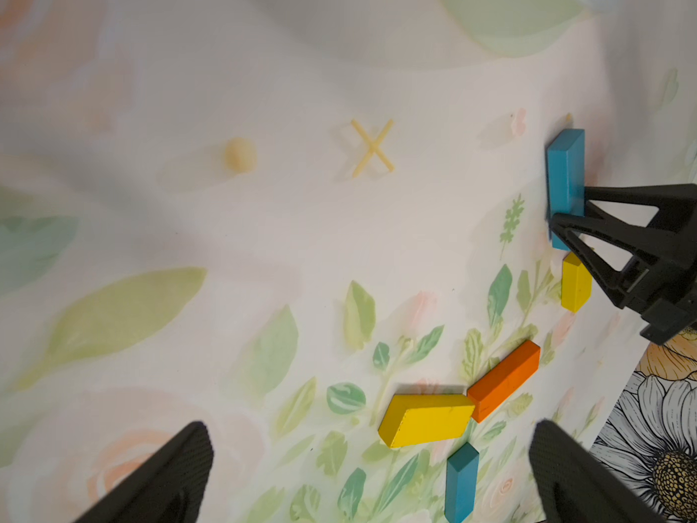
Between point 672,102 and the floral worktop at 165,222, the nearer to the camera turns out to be the floral worktop at 165,222.
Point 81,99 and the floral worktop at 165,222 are 4 cm apart.
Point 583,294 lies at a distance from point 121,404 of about 37 cm.
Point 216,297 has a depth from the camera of 15 cm.
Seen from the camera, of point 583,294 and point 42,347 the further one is point 583,294.
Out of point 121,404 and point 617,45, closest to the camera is point 121,404.
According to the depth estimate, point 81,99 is 10 cm from the camera.
